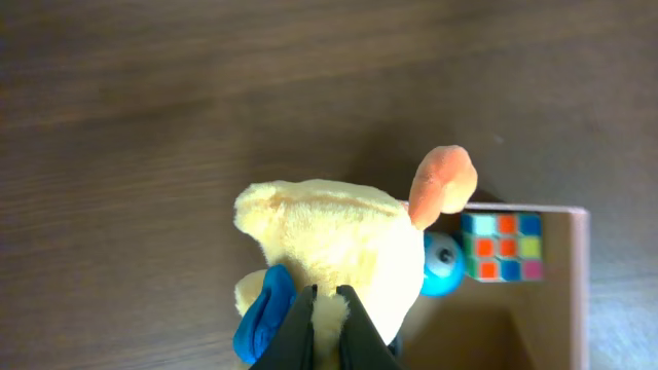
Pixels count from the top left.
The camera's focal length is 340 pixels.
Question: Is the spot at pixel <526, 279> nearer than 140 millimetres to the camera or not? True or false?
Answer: false

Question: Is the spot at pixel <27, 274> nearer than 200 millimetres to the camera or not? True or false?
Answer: false

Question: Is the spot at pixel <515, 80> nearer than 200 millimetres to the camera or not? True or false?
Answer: false

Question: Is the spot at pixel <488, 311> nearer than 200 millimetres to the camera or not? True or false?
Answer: false

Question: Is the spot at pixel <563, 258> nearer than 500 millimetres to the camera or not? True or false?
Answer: true

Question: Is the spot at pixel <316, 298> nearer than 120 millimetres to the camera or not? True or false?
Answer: true

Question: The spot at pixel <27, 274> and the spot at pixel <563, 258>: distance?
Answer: about 509 millimetres

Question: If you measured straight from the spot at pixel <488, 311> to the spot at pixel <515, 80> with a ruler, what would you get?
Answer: about 238 millimetres

